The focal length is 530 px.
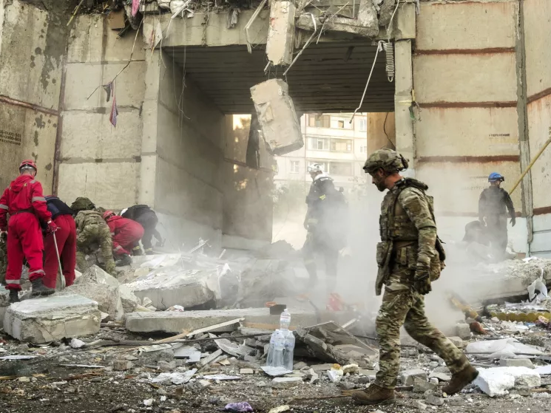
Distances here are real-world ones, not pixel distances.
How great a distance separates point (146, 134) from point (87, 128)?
6.07ft

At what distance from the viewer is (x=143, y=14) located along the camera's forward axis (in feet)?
35.3

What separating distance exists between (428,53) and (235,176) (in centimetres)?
694

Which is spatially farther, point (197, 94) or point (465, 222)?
point (197, 94)

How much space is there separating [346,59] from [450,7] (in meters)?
2.31

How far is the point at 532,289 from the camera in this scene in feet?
25.1

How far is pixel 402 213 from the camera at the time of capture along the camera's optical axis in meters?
3.67

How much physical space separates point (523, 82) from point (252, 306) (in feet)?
23.7

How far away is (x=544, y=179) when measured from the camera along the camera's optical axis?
32.3 feet

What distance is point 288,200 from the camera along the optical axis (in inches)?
1625

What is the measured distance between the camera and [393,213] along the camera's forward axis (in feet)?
12.2

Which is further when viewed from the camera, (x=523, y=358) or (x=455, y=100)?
(x=455, y=100)

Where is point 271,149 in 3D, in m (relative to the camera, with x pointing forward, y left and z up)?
(9.85, 0.06, 1.07)

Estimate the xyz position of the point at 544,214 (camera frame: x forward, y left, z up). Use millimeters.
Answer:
(9733, -5113, -155)

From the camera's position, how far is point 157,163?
10.4 meters

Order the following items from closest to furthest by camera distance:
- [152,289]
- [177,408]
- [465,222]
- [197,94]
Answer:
1. [177,408]
2. [152,289]
3. [465,222]
4. [197,94]

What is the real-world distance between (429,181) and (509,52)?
3047 millimetres

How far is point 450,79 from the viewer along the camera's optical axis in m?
10.3

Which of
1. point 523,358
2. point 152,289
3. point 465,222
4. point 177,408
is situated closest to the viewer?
point 177,408

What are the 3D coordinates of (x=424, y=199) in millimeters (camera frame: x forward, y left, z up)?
(3619, -1043, 46)

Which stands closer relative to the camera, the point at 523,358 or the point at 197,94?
the point at 523,358

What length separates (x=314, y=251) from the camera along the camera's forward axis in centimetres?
740

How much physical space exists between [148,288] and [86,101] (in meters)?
6.25
